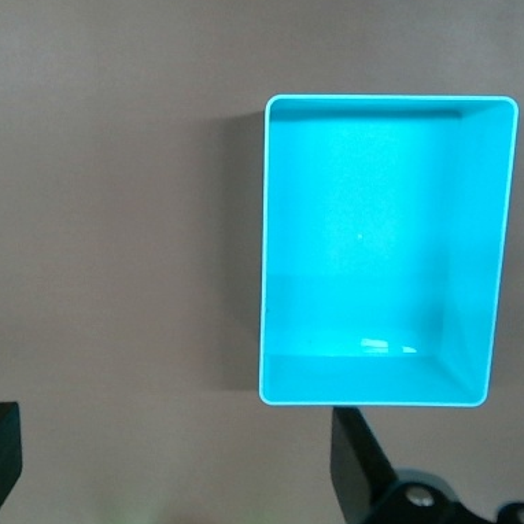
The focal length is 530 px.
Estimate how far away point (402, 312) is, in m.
0.62
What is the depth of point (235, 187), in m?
0.60
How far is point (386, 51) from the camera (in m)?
0.57
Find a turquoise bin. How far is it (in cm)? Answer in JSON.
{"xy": [387, 187], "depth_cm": 59.6}
